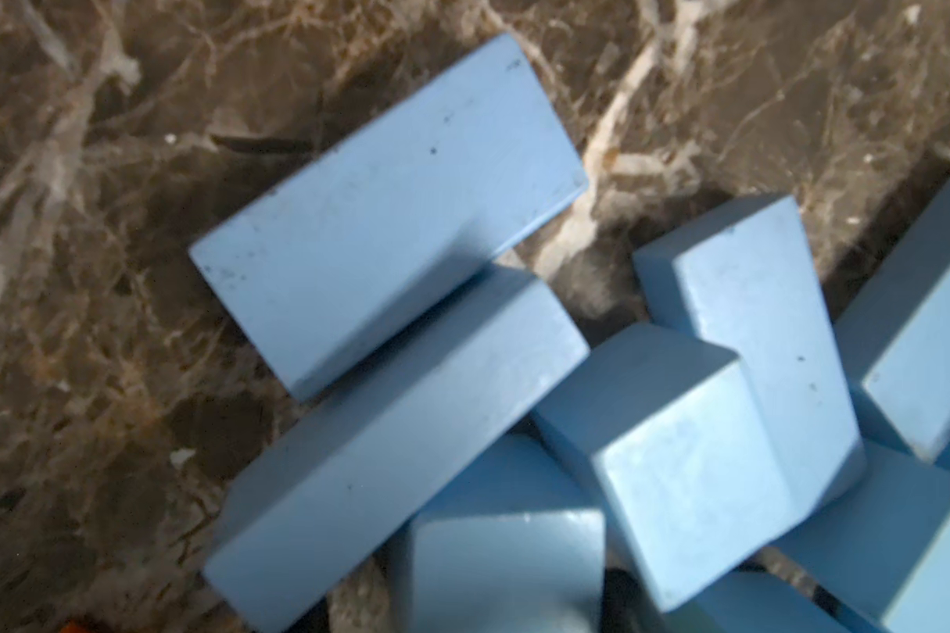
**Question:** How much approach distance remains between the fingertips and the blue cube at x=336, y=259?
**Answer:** 1.4 cm.

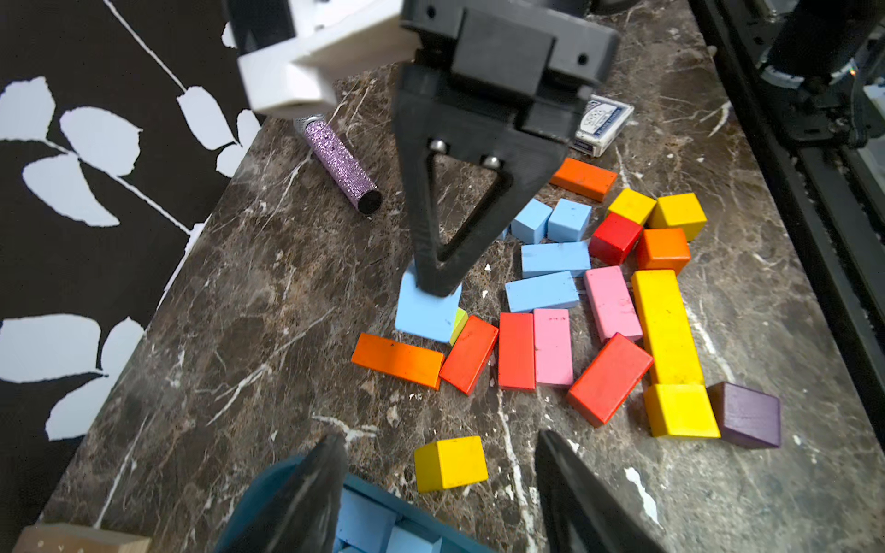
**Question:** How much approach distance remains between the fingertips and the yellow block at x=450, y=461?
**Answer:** 8.3 cm.

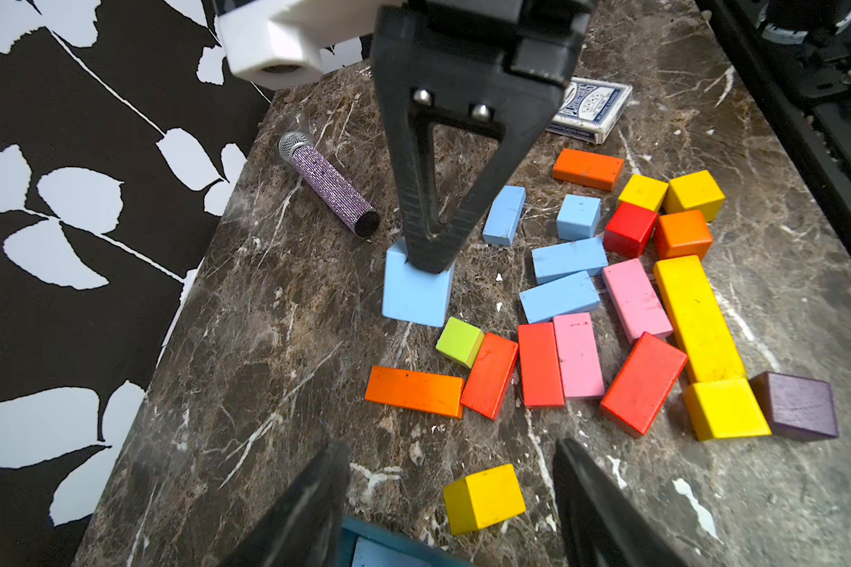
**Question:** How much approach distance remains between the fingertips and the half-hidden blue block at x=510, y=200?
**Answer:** 27.5 cm.

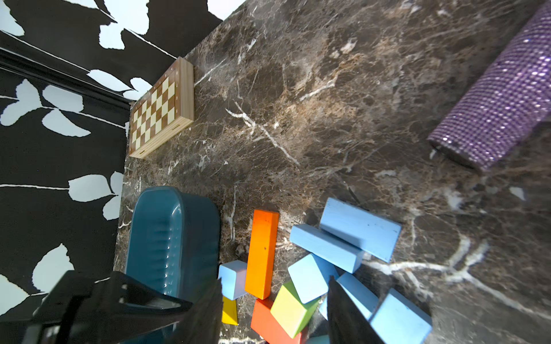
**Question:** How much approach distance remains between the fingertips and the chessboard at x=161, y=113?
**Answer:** 33.9 cm.

